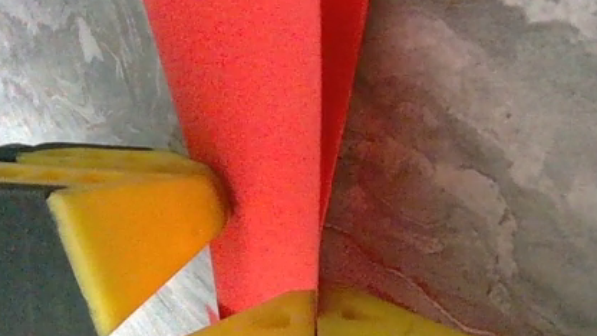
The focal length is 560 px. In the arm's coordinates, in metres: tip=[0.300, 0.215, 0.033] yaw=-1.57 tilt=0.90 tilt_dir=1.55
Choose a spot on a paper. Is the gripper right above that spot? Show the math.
Paper: pixel (259, 117)
Where the gripper would land: (397, 265)
Error right in the picture ≈ -0.038 m
Error up in the picture ≈ 0.018 m
Picture right, in the arm's axes = (cos(yaw), sin(yaw)) = (cos(-1.57), sin(-1.57)) = (0.001, -1.000)
Picture up, in the arm's axes = (-sin(yaw), cos(yaw)) = (1.000, 0.001)
Move = error right × picture right + error up × picture up = -0.038 × (0.001, -1.000) + 0.018 × (1.000, 0.001) = (0.018, 0.038) m
Goal = tip + move = (0.300, 0.215) + (0.018, 0.038) = (0.318, 0.253) m
Length of the move = √(0.018² + 0.038²) = 0.042 m
Lined up (within 0.02 m)? 0.042 ≥ 0.02, so no
